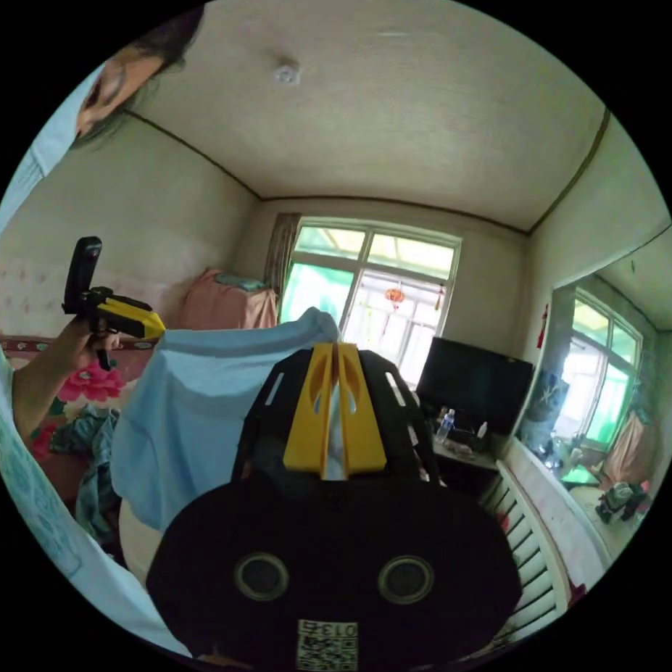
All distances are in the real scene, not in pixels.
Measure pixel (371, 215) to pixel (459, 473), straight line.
2.64 m or so.
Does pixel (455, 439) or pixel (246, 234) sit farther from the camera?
Pixel (246, 234) is more distant.
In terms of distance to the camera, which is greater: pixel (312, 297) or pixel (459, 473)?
Pixel (312, 297) is further.
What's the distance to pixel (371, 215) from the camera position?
The depth is 2.11 m.
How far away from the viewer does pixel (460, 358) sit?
Roughly 1.54 m from the viewpoint.
